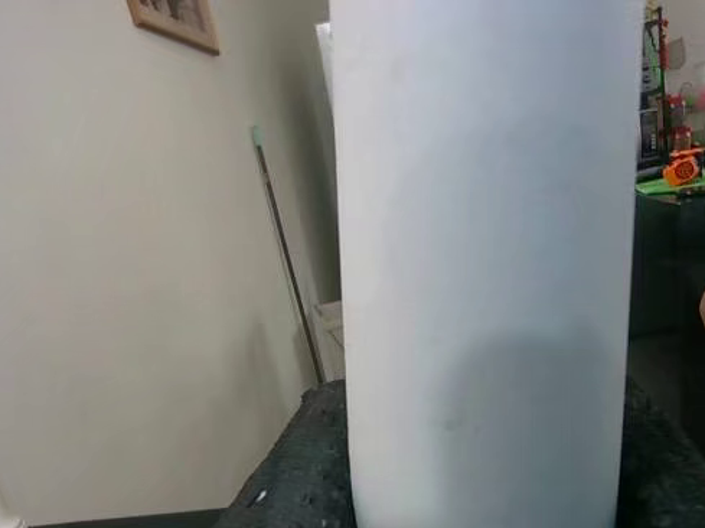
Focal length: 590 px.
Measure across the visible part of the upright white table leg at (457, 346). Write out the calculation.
True size ≈ 3.0 cm
Endpoints: (345, 346), (626, 346)
Size in the image = 626 − 345 = 281 px
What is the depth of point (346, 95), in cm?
6.0
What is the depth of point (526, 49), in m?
0.05
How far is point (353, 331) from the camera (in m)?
0.06
